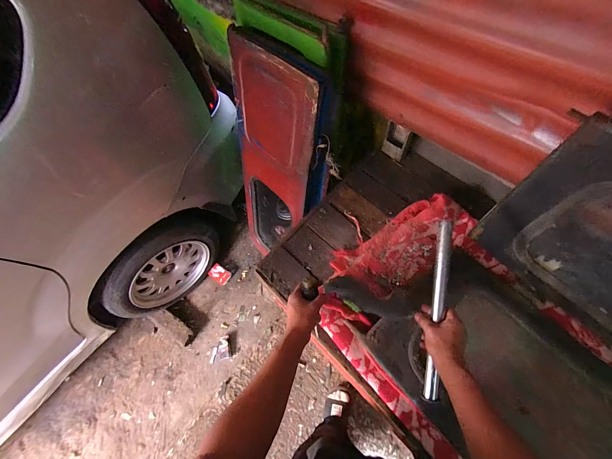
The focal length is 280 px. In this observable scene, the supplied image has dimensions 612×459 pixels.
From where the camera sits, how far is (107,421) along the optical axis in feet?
4.302

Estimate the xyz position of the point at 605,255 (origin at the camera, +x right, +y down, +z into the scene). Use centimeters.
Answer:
(54.5, 4.8, 51.0)

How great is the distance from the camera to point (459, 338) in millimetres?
482

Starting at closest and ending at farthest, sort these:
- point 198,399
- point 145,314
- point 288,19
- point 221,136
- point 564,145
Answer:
point 564,145 → point 288,19 → point 221,136 → point 198,399 → point 145,314

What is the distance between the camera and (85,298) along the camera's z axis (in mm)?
1040

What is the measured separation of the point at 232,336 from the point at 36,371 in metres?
0.733

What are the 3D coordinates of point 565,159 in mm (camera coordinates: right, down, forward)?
(440, -119, 474)

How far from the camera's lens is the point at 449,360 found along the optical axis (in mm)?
456

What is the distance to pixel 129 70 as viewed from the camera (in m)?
0.841

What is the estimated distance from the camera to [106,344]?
1439 millimetres

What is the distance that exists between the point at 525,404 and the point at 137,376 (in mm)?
1576

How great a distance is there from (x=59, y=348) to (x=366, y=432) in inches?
49.36

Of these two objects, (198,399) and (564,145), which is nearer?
(564,145)

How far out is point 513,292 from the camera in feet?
2.131

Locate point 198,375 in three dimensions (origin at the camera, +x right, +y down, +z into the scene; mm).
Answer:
(-528, 718, 1372)

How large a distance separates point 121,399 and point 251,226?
1.047m

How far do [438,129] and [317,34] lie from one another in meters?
0.369

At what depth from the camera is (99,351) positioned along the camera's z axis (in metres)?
1.432

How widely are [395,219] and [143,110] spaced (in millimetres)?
881

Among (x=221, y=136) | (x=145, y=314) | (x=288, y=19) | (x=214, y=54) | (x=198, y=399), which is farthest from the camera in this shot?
(x=214, y=54)

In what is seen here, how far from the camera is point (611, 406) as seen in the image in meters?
0.550

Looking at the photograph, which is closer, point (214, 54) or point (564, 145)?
point (564, 145)

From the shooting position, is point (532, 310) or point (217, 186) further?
point (217, 186)
